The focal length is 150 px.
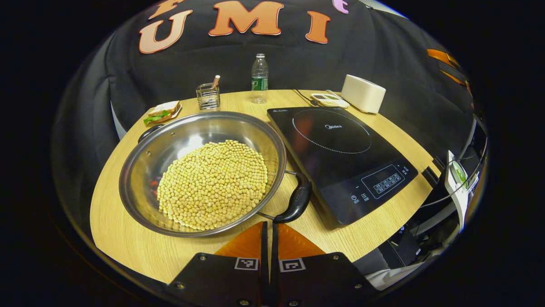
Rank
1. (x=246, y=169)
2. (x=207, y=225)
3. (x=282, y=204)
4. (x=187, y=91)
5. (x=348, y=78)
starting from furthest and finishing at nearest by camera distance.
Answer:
(x=187, y=91) > (x=348, y=78) > (x=246, y=169) > (x=282, y=204) > (x=207, y=225)

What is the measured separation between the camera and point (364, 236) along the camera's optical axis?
165 mm

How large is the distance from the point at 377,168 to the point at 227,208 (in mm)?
272

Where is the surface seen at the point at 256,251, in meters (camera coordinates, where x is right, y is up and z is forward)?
(-0.012, -0.084, 0.086)

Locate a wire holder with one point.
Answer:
[207,97]

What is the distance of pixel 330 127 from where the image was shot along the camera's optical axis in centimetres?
32.6

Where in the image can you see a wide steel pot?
[182, 136]

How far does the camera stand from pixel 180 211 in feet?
0.558

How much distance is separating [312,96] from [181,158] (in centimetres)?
60.8

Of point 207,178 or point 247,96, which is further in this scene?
point 247,96

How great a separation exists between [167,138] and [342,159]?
1.138ft

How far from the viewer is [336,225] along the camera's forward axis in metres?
0.154

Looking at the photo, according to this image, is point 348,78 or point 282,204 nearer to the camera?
point 282,204

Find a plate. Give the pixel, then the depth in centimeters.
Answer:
[177,112], 45.3 centimeters

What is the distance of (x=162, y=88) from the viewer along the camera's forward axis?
1.880 feet

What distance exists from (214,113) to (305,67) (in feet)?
2.310

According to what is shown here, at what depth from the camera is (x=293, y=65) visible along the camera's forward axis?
2.218 feet

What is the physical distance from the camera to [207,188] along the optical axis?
0.214 m

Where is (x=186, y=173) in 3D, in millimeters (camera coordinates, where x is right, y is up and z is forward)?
(-156, -42, 230)

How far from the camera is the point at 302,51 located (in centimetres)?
61.3

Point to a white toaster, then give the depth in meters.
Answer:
[363, 93], 0.492 meters

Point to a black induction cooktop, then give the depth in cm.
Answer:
(341,154), 25.0 cm

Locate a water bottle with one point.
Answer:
[259, 79]
